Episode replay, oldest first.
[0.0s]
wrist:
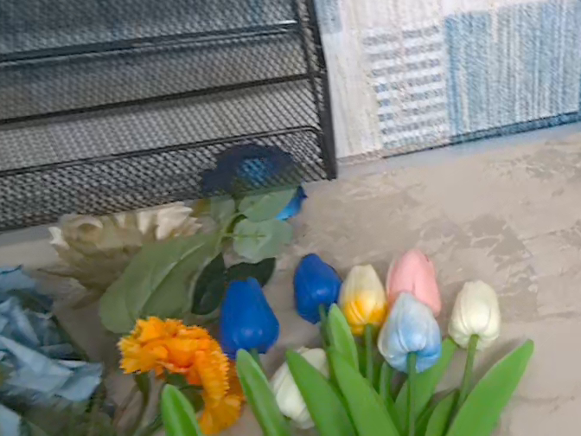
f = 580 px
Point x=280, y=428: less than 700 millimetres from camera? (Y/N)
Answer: Y
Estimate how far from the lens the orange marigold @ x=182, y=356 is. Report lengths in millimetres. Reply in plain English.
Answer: The orange marigold @ x=182, y=356 sits 368 millimetres from the camera.
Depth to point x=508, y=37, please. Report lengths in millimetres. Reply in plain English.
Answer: The distance between the lens and point x=508, y=37 is 482 millimetres.
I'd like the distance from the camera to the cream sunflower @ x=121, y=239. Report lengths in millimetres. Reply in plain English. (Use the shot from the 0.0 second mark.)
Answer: The cream sunflower @ x=121, y=239 is at a depth of 435 millimetres.
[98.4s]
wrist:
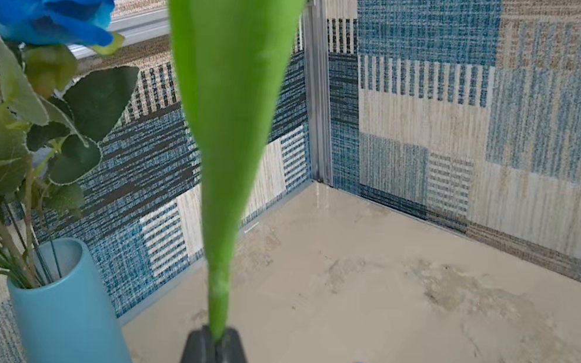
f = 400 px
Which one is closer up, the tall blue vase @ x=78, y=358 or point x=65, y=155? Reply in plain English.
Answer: Between the tall blue vase @ x=78, y=358 and point x=65, y=155, the one more in the foreground is point x=65, y=155.
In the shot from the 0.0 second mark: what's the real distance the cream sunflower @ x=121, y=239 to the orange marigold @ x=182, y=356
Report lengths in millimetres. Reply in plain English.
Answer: distance from the cream sunflower @ x=121, y=239 to the orange marigold @ x=182, y=356 is roughly 102 millimetres
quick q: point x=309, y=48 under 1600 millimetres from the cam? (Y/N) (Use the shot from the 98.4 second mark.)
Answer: Y
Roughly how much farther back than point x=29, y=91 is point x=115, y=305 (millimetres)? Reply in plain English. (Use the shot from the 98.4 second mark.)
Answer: The additional distance from the camera to point x=115, y=305, beyond point x=29, y=91, is 468 millimetres.
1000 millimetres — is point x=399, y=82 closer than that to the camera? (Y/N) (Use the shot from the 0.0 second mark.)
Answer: Y
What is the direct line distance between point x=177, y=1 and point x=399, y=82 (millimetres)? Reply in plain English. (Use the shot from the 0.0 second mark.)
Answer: Measured in 3D, the distance from point x=177, y=1 to point x=399, y=82 is 180 millimetres.
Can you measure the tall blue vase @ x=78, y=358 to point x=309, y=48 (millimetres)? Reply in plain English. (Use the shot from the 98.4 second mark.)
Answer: The distance of the tall blue vase @ x=78, y=358 from point x=309, y=48 is about 621 millimetres.
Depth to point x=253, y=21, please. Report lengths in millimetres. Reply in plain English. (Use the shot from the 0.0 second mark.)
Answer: Looking through the camera, point x=253, y=21 is about 482 millimetres away.
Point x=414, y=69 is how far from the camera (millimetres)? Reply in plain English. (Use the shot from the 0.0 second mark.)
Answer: Point x=414, y=69 appears at a camera distance of 504 millimetres.
